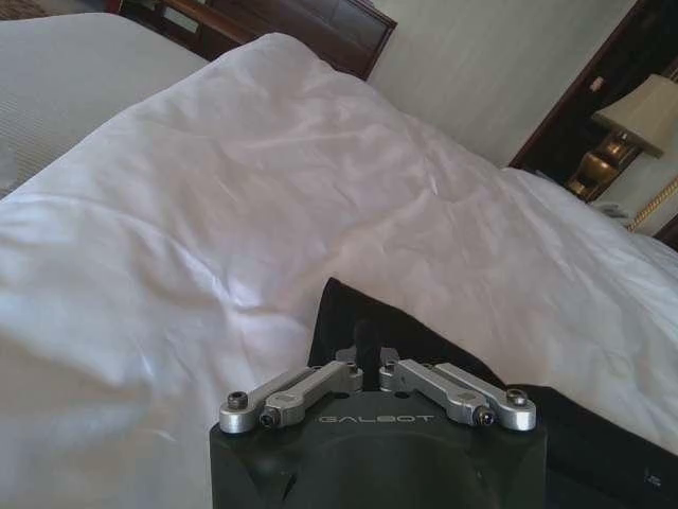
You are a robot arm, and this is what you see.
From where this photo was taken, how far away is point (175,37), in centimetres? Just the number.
299.1
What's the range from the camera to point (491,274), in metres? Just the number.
0.621
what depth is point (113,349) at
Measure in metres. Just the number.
0.212
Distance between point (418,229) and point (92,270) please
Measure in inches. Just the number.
18.0
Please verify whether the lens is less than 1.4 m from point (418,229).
Yes.
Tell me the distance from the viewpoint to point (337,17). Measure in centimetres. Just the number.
271.8
